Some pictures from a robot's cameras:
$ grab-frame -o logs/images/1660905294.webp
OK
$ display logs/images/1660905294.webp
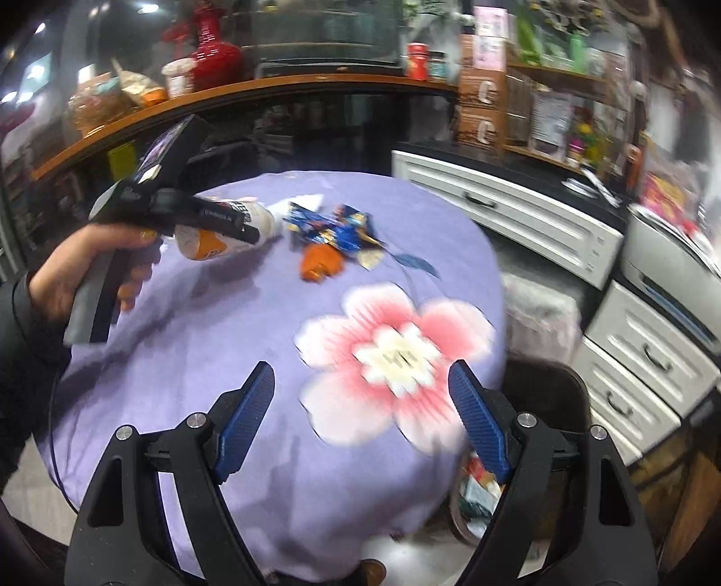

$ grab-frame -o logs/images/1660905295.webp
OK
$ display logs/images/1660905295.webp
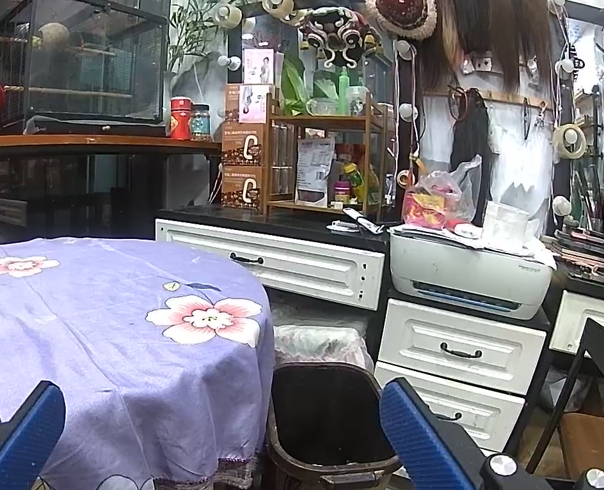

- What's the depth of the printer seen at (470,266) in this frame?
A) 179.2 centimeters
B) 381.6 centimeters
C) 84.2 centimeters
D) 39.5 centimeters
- C)
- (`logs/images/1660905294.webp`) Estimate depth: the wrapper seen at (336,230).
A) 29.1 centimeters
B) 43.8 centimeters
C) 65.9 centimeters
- A)
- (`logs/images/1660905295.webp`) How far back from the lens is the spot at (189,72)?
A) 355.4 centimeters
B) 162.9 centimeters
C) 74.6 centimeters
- B)
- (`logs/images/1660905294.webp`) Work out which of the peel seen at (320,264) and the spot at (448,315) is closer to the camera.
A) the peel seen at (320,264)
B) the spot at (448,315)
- B)
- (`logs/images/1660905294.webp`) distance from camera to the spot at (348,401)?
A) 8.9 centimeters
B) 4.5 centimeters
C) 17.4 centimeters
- C)
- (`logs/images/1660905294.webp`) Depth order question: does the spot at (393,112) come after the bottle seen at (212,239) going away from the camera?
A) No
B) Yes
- B)
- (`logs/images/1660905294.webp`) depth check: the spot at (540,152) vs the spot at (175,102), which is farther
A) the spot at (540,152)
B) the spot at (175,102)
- A)
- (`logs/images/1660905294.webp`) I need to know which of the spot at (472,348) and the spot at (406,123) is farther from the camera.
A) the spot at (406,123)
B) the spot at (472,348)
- A)
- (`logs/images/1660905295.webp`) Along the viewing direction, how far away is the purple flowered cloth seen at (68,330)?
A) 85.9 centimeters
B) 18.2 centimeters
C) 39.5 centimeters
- C)
